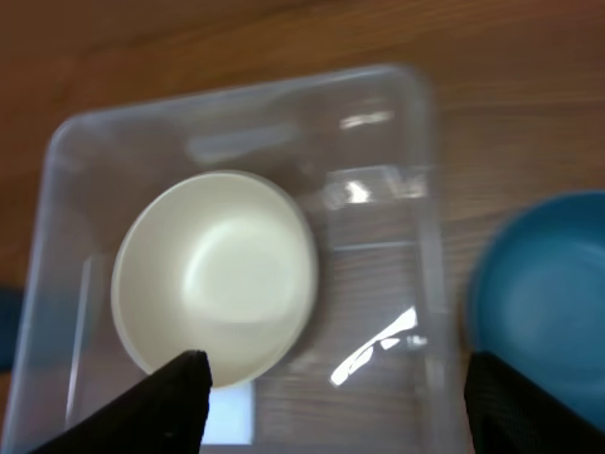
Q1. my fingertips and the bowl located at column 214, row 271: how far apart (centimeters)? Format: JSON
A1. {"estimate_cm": 28.3}

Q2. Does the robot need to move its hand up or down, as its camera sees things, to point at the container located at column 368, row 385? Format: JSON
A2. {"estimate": "down"}

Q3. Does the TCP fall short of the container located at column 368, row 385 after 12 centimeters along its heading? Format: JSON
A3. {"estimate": true}

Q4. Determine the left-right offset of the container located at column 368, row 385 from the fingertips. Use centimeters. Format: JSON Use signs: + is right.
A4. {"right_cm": 3.0}

